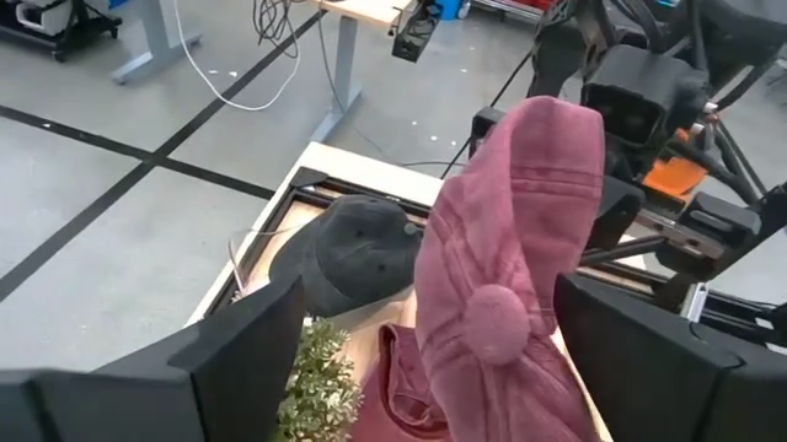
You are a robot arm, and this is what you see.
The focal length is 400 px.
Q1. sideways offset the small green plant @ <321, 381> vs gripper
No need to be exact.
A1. Left by 8 centimeters

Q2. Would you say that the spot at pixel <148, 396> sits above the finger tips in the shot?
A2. No

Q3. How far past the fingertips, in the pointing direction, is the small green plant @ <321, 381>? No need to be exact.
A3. 21 centimeters

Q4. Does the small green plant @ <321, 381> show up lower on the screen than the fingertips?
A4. Yes

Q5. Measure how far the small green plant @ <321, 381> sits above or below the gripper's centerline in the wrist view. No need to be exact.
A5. Down by 21 centimeters

